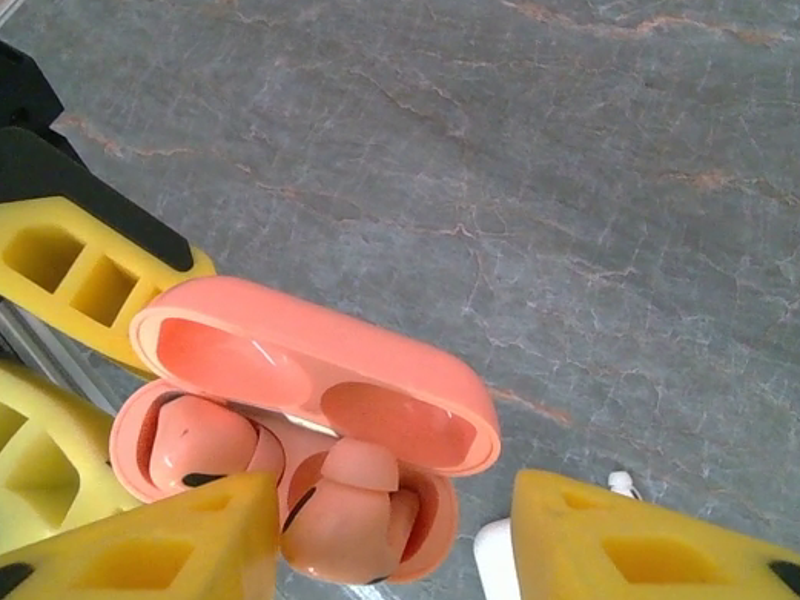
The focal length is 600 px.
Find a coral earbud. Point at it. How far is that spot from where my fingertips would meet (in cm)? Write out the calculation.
Where the fingertips would meet: at (395, 498), depth ≈ 9.3 cm
Coral earbud: at (347, 530), depth ≈ 9.0 cm
Ahead = object depth − fingertip depth = 9.0 − 9.3 = -0.3 cm
Right of the fingertips ≈ -0.7 cm
Down from the fingertips ≈ 0.4 cm
Distance = √(ahead² + right² + down²) = √((-0.3)² + (-0.7)² + 0.4²) = 0.9 cm
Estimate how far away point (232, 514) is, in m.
0.075
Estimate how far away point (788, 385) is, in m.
0.324
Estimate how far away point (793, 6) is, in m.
0.371
